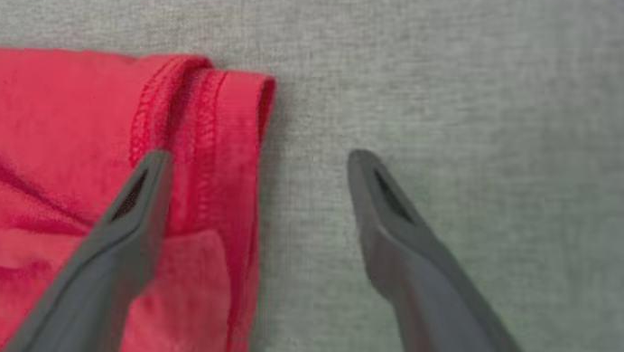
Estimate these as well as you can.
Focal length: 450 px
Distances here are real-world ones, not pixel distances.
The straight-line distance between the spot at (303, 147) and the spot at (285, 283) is 4 cm.
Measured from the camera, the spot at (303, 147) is 12 cm away.
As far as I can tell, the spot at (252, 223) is 12 cm from the camera.
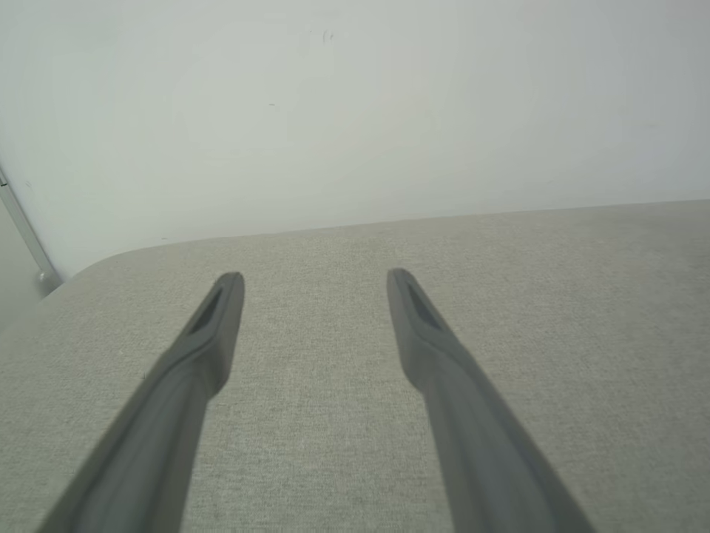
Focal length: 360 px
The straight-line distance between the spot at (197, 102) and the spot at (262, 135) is 12 cm.
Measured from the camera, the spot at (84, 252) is 75 cm away.
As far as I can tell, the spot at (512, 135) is 64 cm from the camera.
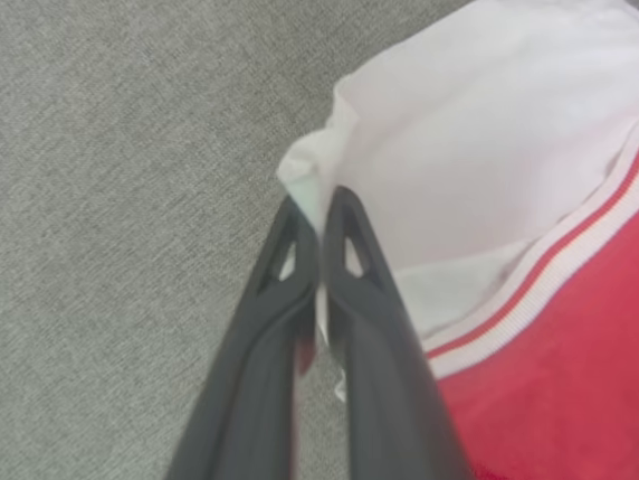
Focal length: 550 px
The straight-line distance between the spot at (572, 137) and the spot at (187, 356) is 15 cm.
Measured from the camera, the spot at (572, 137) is 17 cm away.
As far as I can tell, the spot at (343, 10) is 18 cm from the camera.
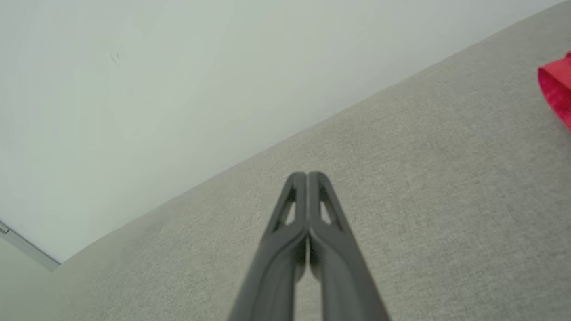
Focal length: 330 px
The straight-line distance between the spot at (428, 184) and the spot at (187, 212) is 35 cm.
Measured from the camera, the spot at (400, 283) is 20 cm away.
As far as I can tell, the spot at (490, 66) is 34 cm from the camera.
